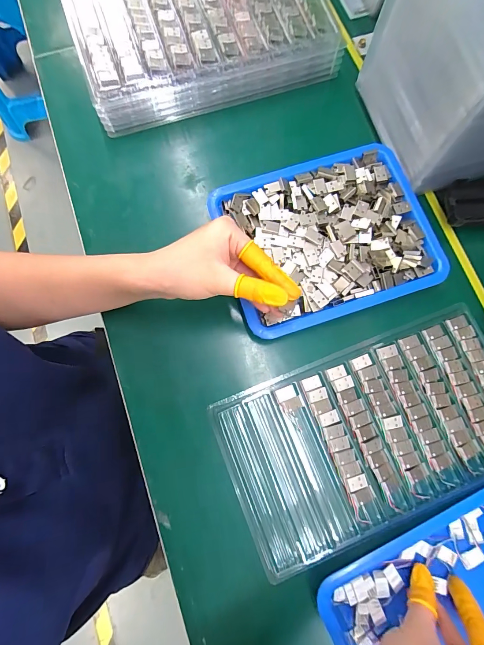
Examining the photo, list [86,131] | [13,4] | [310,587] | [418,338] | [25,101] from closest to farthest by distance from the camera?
1. [310,587]
2. [418,338]
3. [86,131]
4. [13,4]
5. [25,101]

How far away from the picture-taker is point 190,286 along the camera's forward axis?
25.7 centimetres

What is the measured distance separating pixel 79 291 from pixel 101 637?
3.694 feet

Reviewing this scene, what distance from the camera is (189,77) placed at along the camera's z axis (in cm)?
35.5

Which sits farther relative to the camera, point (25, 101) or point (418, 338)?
point (25, 101)

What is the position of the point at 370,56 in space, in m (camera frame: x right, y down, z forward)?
(0.146, -0.304, 0.361)

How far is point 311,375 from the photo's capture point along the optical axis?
0.319m

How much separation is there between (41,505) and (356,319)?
1.040ft

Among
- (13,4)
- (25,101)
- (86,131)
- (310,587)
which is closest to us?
(310,587)

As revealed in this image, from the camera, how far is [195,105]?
14.96 inches

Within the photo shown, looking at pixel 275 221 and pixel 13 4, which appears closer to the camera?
pixel 275 221

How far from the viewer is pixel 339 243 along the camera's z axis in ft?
1.090

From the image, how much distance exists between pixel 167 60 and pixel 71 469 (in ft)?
1.394

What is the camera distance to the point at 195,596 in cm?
28.0

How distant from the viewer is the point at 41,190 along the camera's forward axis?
48.37 inches

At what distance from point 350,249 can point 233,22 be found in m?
0.300

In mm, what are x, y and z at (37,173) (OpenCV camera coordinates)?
(-868, -634, 1341)

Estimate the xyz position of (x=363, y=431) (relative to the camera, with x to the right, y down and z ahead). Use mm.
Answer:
(117, 106, 305)

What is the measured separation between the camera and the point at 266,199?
13.61 inches

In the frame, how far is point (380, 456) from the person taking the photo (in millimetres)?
302

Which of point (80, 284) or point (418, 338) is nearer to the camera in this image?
point (80, 284)

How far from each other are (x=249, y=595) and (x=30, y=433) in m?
0.237

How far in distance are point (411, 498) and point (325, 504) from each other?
81 millimetres
